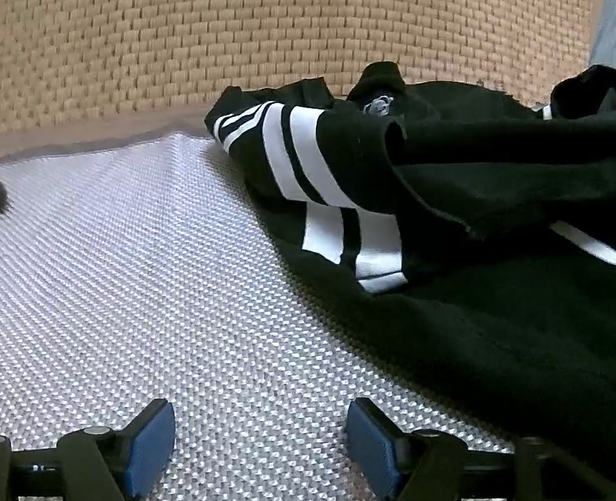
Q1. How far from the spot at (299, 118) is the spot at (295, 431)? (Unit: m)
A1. 0.137

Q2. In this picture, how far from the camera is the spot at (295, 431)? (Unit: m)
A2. 0.133

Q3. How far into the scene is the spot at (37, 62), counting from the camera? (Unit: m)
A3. 0.395

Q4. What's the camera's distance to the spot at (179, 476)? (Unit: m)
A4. 0.117

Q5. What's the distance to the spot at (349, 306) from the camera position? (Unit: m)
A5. 0.175

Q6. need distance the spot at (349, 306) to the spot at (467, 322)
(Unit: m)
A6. 0.045

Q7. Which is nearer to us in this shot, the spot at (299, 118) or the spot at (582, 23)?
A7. spot at (299, 118)

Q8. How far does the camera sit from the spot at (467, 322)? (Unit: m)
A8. 0.157

